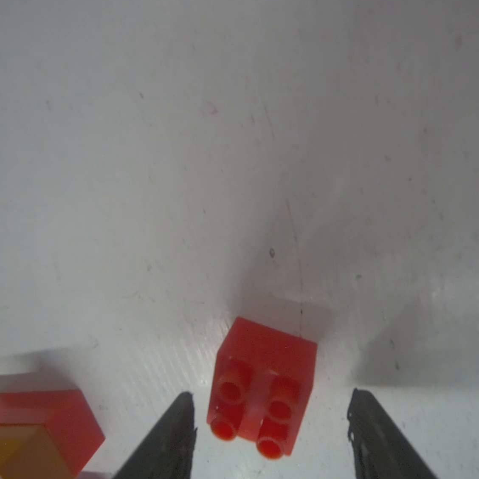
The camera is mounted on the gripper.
Query: Please tell me the depth of the small red brick at (265,384) as seen from the camera.
Result: 0.088 metres
Query: Give me the width of the small red brick at (265,384), please.
Result: 0.030 metres
